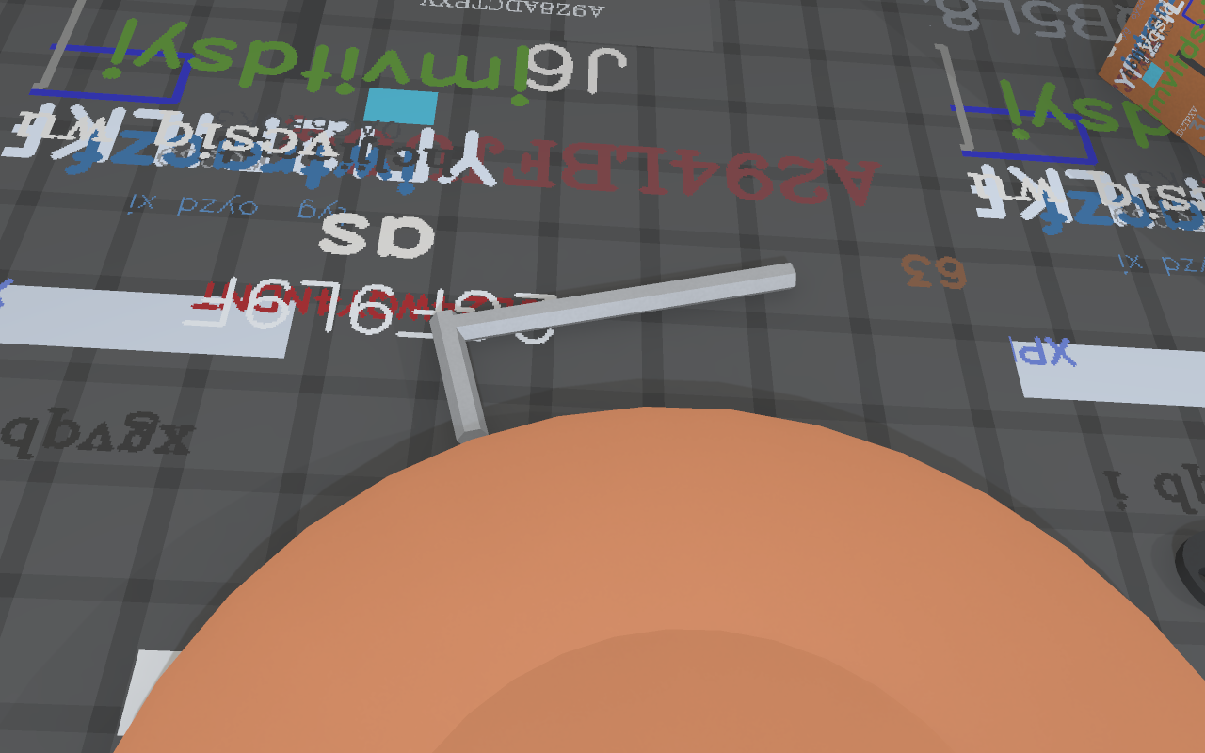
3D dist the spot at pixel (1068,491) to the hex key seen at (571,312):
118 millimeters
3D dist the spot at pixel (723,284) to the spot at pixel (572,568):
85 millimeters
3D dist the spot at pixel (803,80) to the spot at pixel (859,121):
21 millimeters
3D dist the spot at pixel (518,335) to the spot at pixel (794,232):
78 millimeters
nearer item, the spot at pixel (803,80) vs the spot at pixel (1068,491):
The spot at pixel (1068,491)
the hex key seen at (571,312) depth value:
262 millimeters
